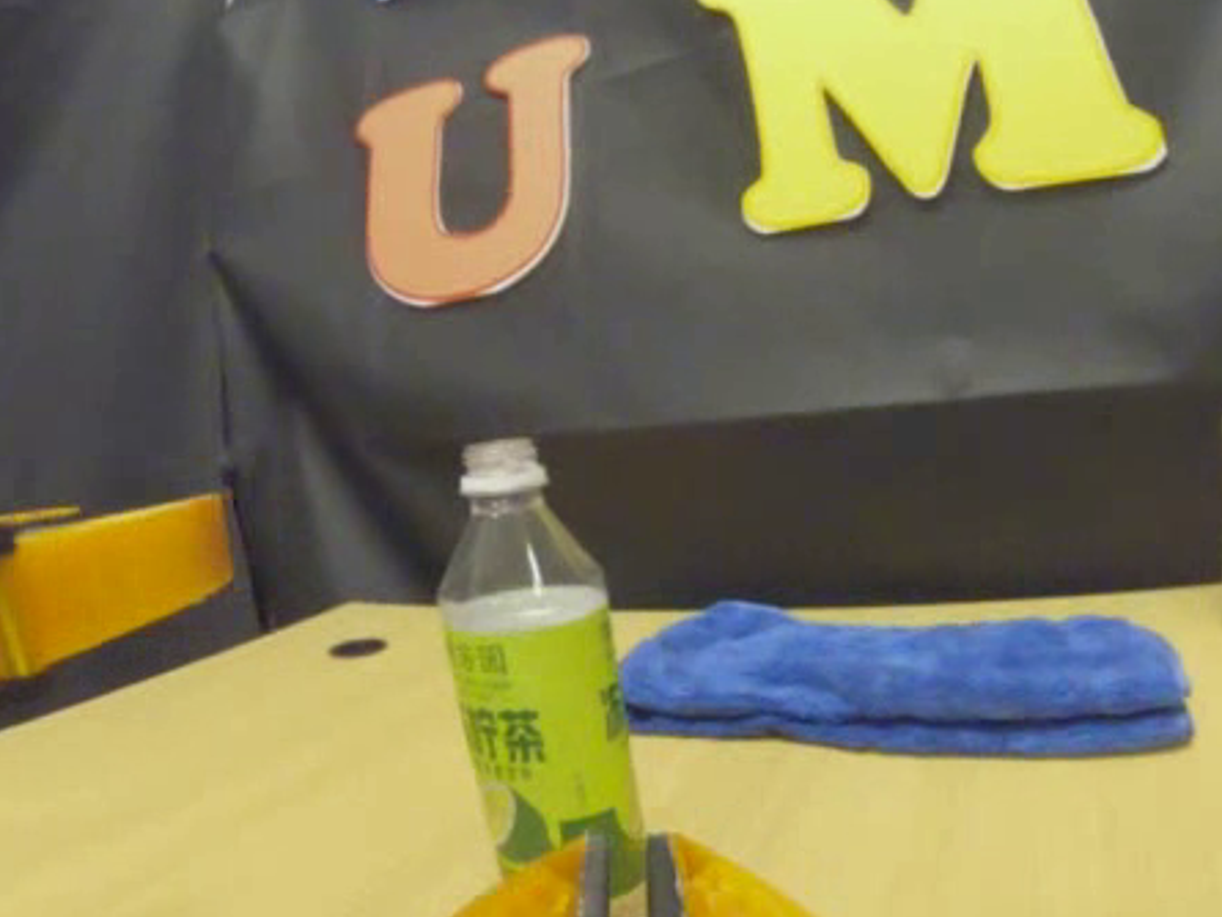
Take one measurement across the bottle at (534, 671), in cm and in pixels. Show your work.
Actual size ≈ 5.2 cm
Edge pixels: (458, 683), (612, 659)
Size in the image = √((612 − 458)² + (683 − 659)²) = 156 px
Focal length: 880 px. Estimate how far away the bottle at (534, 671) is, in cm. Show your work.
Distance from the camera = focal length × actual size ÷ size in the image = 880 × 5.2 ÷ 156 = 29.3 cm
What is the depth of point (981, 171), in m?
0.61
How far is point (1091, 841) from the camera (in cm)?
29.4
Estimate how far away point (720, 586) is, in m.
0.74
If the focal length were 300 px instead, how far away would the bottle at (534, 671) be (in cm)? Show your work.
Distance from the camera = focal length × actual size ÷ size in the image = 300 × 5.2 ÷ 156 = 10.0 cm
